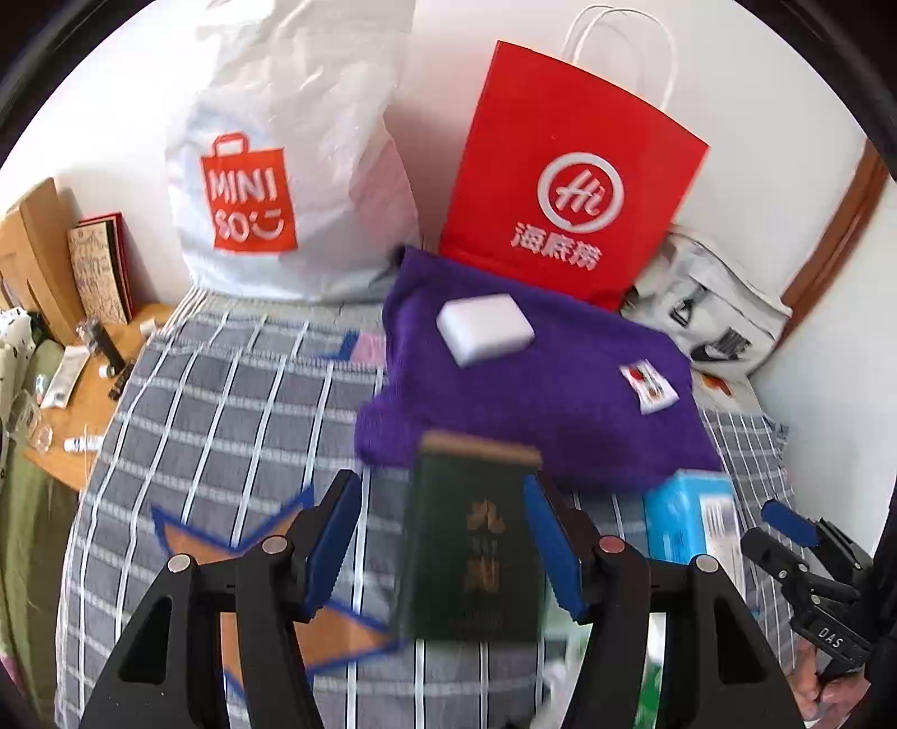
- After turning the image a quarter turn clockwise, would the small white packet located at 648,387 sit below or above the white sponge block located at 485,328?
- below
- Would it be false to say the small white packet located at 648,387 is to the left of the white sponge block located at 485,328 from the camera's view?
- yes
